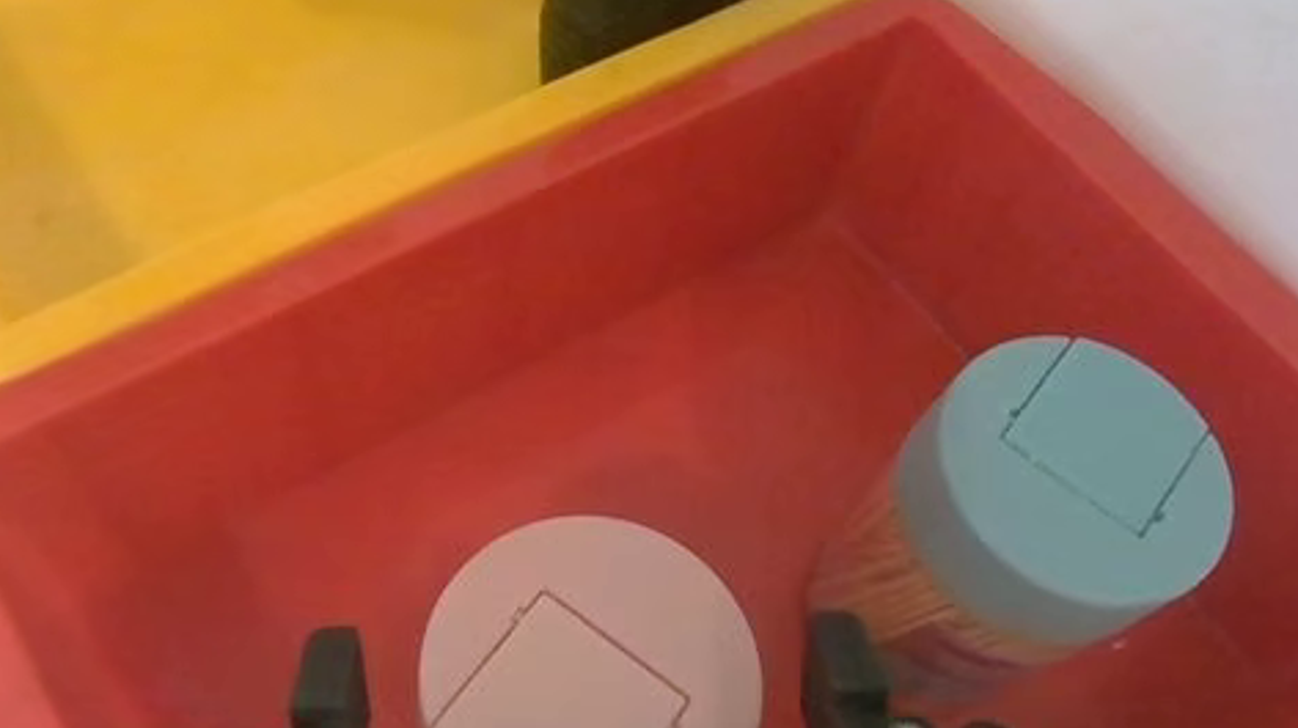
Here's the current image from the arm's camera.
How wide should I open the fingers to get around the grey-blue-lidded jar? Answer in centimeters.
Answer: About 4.4 cm
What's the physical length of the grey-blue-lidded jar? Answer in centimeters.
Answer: About 7.2 cm
